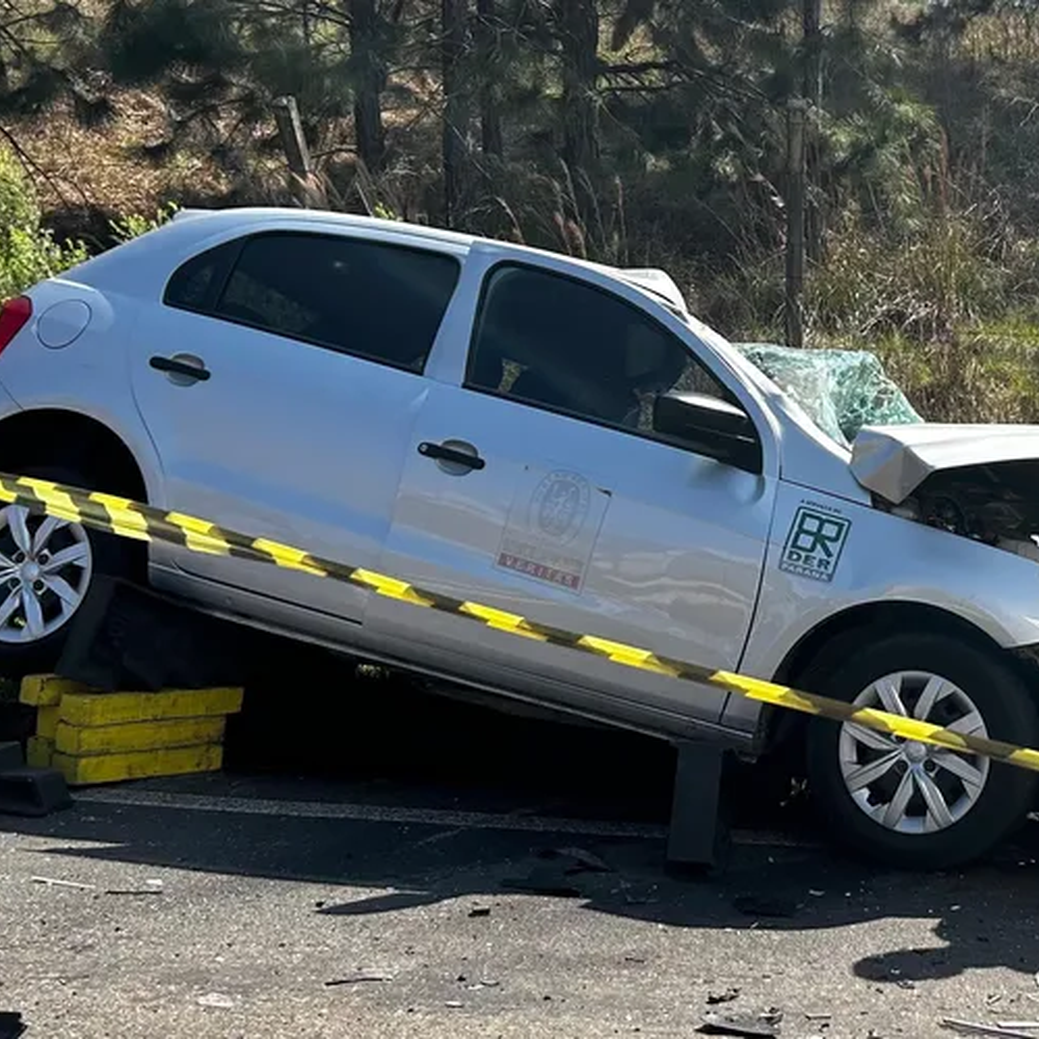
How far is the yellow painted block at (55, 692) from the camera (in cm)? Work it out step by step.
Edge pixels: (18, 691), (90, 688)
Actual span ≈ 24.3 cm
Span in the image = √((90 − 18)² + (691 − 688)²) = 72 px
Focal length ≈ 1720 px
Distance = focal length × actual span ÷ span in the image = 1720 × 24.3 ÷ 72 = 580.5 cm
